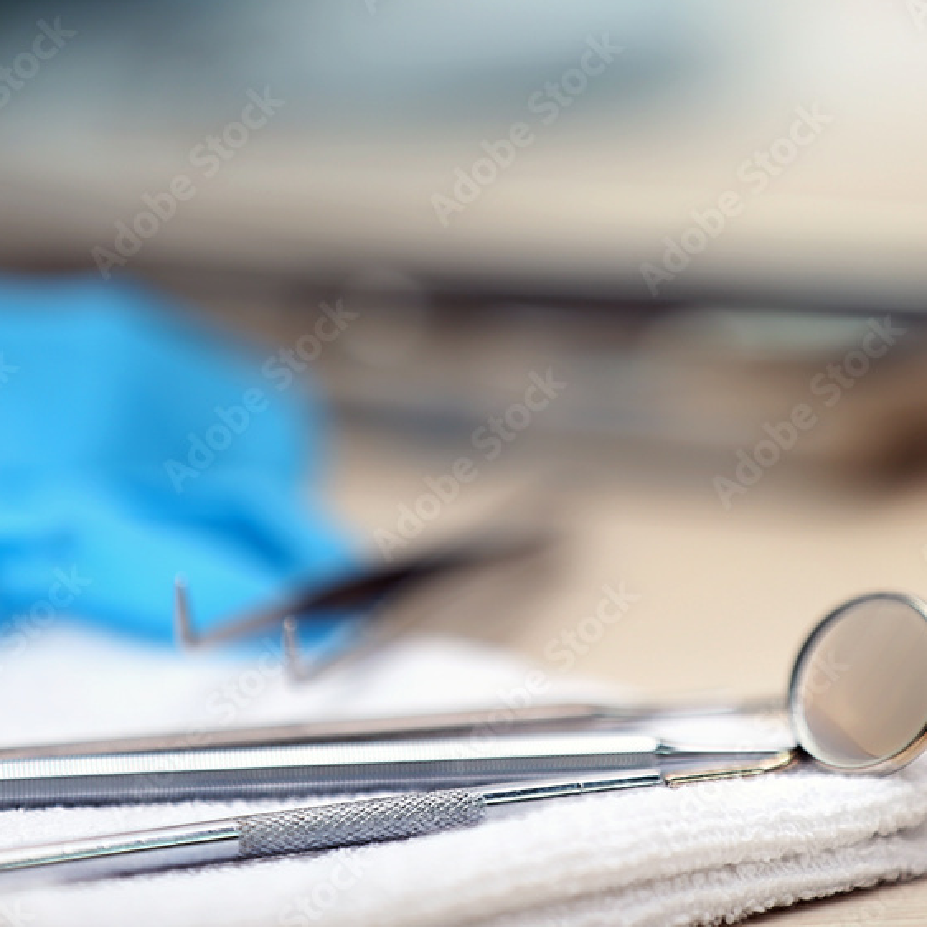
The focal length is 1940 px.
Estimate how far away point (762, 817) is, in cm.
21.3
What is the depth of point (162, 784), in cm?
21.5
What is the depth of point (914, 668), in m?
0.226
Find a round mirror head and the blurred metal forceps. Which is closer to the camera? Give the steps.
Round mirror head: at (873, 683), depth ≈ 23.1 cm
Blurred metal forceps: at (357, 591), depth ≈ 29.0 cm
Depths: 23.1 < 29.0
Answer: round mirror head
